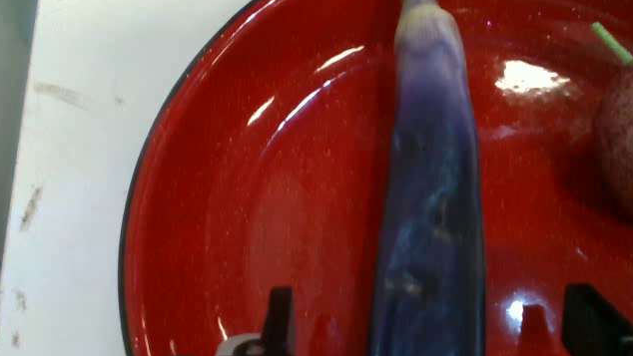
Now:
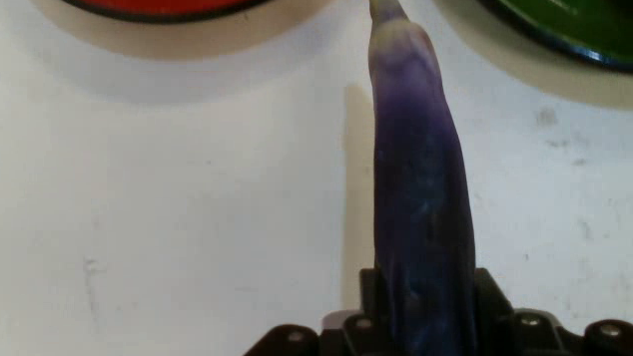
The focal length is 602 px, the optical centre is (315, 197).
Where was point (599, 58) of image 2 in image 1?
out of view
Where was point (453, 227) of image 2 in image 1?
moved
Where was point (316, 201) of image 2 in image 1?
out of view
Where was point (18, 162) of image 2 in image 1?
out of view
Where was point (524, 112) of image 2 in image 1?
out of view
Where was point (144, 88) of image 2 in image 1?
out of view
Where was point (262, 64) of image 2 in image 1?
out of view
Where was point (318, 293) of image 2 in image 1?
out of view
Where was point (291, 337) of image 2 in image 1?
on the gripper
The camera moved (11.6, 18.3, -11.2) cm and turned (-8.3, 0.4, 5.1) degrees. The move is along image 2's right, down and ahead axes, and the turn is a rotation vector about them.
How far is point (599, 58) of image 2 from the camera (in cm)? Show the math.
Match in image 1: out of view, so can't triangulate
Estimated depth ≈ 26.9 cm
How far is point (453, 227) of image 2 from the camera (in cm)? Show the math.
Match in image 1: it moved, so can't triangulate
Estimated depth ≈ 15.9 cm
